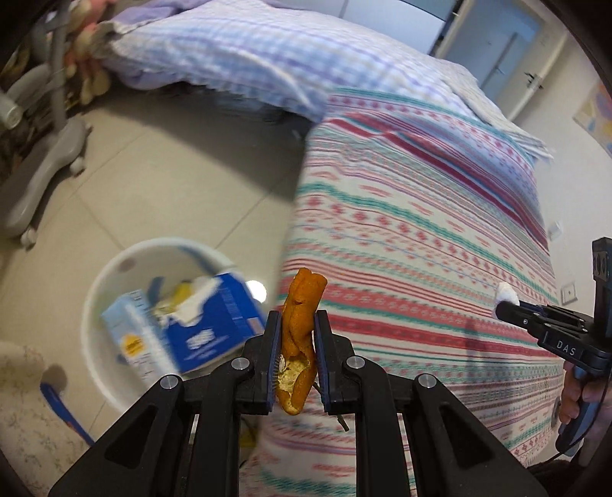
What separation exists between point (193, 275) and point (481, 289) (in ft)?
1.186

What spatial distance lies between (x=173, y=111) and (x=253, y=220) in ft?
2.085

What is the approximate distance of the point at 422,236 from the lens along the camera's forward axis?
9.89 inches

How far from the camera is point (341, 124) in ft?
1.041

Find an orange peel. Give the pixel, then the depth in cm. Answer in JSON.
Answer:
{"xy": [300, 337], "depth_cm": 10.2}

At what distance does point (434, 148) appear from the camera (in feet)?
0.996

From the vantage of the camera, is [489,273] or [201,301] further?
[489,273]

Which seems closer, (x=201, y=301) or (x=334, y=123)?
(x=201, y=301)

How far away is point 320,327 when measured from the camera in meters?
0.097

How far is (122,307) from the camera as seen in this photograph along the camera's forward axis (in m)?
0.165

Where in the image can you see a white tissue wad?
[505, 293]

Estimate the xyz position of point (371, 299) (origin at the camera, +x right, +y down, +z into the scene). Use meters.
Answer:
(0.064, 0.037, 0.204)

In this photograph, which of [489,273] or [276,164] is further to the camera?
[276,164]

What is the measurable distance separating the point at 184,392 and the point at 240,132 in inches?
32.01

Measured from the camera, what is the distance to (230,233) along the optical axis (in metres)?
0.539

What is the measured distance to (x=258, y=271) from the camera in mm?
514

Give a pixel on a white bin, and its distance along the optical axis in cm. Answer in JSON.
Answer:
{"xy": [115, 275], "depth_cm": 17.6}

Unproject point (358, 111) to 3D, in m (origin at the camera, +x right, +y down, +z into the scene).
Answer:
(0.095, -0.238, 0.320)

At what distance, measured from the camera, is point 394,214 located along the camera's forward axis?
255 millimetres

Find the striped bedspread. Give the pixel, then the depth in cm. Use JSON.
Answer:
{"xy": [421, 237], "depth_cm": 25.0}

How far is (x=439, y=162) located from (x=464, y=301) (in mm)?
242

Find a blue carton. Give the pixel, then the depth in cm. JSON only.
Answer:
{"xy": [214, 324], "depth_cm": 17.6}
